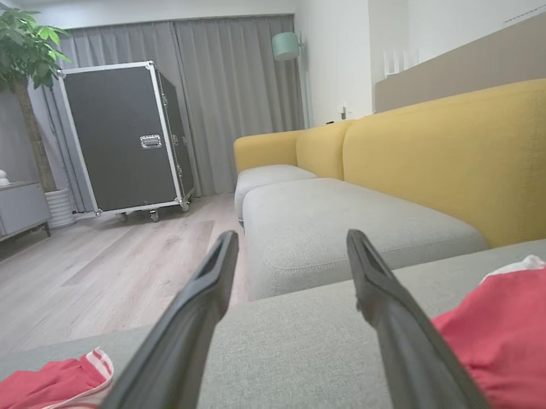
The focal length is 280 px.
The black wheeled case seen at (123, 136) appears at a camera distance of 2.33 m.
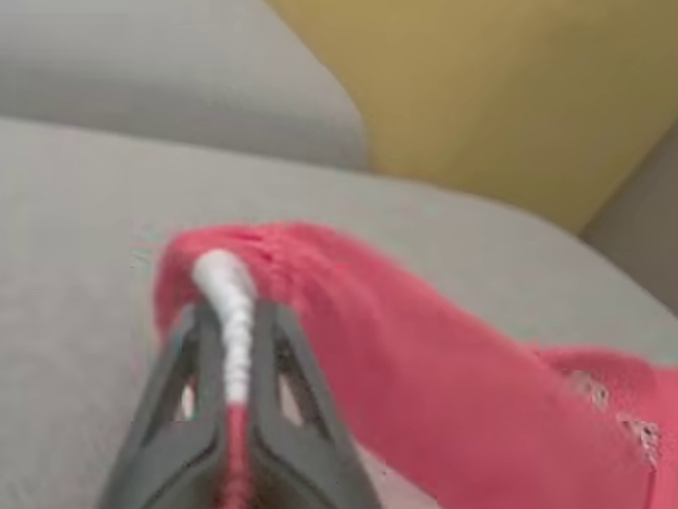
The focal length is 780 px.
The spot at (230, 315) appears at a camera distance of 0.09 m.
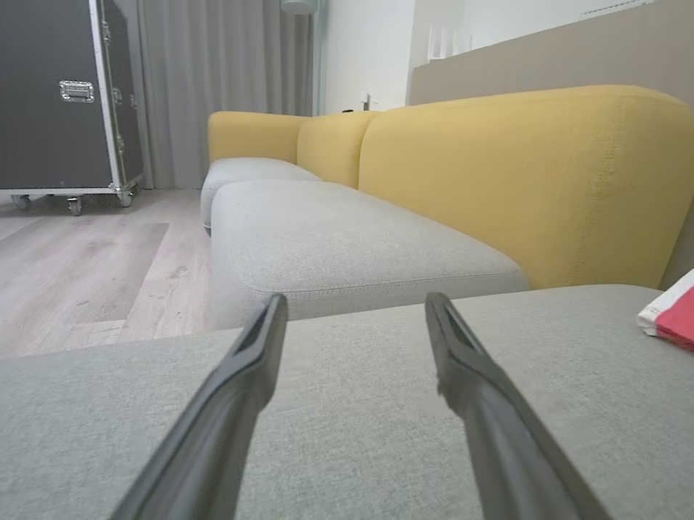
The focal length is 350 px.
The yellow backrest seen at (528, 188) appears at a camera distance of 0.72 m.
